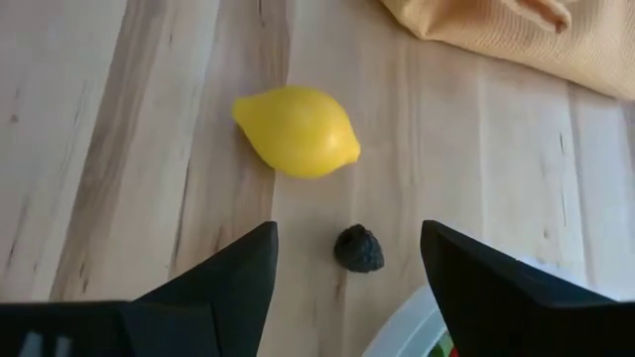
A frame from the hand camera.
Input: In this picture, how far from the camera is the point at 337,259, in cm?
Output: 17.0
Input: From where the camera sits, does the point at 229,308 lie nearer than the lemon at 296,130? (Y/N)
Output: Y
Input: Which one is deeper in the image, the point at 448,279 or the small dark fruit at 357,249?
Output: small dark fruit at 357,249
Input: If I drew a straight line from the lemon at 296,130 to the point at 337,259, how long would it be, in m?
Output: 0.072
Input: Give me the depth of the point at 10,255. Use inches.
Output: 5.2
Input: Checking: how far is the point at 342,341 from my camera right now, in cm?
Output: 16.4
